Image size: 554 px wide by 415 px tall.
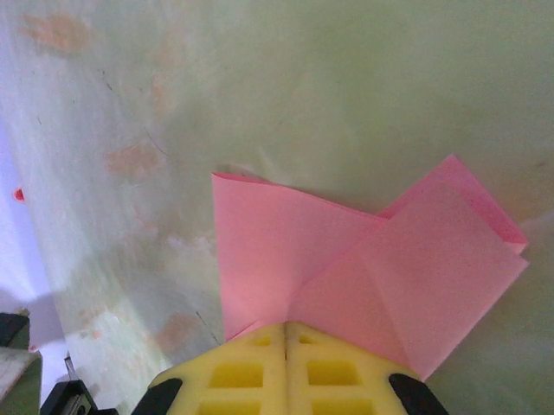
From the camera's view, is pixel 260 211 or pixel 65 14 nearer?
pixel 260 211

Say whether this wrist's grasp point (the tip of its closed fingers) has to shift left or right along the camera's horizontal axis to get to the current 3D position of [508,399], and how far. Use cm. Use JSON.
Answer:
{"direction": "right", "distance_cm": 3.7}

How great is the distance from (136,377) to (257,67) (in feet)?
0.822

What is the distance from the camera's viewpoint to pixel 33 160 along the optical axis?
1.216ft

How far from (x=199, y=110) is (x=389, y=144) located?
6.5 cm

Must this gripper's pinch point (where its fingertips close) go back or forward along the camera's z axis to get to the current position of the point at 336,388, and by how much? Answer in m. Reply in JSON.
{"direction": "back", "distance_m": 0.033}

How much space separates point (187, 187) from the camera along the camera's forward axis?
12.2 cm

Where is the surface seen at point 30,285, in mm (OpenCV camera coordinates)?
(-450, 141, 603)

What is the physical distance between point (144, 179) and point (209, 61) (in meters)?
0.072

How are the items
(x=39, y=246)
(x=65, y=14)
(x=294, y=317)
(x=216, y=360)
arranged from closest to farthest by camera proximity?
(x=216, y=360)
(x=294, y=317)
(x=65, y=14)
(x=39, y=246)

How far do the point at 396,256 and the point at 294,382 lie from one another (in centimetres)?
3.1

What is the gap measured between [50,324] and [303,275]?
72.0cm

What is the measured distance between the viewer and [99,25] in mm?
148

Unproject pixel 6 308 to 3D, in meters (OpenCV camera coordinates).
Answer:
(-0.475, 0.175, 0.581)

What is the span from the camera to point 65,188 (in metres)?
0.279

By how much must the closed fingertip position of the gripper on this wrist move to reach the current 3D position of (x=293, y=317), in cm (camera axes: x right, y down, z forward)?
(0.2, -0.6, -0.1)

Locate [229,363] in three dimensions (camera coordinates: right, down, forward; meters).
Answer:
(-0.011, 0.033, 0.071)

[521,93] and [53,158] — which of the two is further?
[53,158]

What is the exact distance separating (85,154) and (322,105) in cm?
19.4

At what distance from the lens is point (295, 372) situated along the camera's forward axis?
0.066 m

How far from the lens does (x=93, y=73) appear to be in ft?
0.547

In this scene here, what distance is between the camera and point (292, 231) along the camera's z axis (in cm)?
8.5

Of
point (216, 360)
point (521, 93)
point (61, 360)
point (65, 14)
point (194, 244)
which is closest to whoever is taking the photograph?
point (521, 93)

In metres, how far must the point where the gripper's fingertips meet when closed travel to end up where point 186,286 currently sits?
0.064

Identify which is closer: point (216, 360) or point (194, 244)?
point (216, 360)

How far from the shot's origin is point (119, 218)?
18.9 cm

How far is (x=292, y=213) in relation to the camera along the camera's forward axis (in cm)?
8.4
